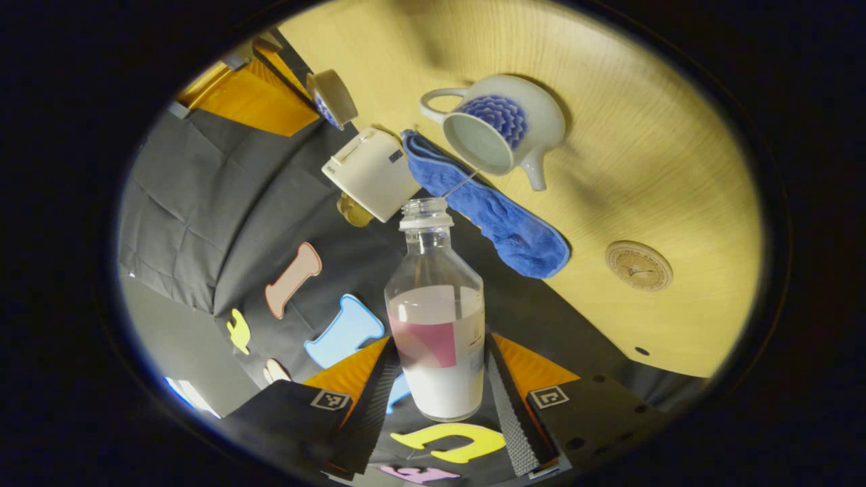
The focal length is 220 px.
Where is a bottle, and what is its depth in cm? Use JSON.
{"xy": [434, 288], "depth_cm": 10.3}
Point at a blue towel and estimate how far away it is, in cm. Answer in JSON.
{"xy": [530, 244], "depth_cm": 31.6}
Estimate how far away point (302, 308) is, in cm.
57.5
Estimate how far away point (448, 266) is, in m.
0.11
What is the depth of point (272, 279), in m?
0.62
